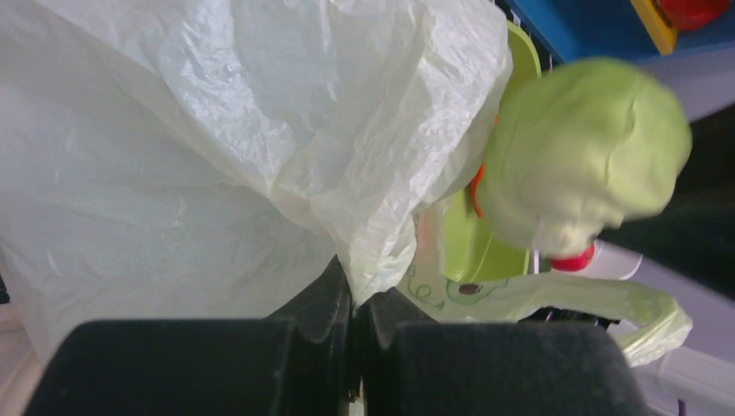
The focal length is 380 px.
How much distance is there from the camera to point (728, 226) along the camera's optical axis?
6.30 inches

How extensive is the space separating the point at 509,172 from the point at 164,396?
17.1 centimetres

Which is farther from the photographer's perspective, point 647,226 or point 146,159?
point 146,159

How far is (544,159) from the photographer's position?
15.9 cm

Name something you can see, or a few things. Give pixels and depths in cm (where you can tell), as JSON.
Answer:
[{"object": "green cabbage", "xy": [581, 152], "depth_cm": 15.0}, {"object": "film", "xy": [217, 156]}]

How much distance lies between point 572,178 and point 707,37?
516 mm

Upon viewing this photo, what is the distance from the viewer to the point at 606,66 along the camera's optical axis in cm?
15.9

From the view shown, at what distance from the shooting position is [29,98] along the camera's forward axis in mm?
217

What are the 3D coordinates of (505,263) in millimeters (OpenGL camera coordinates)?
(195, -69, -501)

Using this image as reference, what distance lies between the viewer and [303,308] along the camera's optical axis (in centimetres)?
8.6

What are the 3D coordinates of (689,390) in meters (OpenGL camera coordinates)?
(0.353, -0.192, -0.398)

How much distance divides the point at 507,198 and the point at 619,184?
0.150ft

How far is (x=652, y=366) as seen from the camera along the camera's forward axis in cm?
42.4

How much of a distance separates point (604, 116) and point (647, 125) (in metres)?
0.02

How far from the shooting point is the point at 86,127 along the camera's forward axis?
22.4cm

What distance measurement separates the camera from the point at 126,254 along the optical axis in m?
0.23

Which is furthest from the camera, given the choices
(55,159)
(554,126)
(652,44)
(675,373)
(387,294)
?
(652,44)

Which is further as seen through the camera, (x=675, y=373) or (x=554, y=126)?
(x=675, y=373)
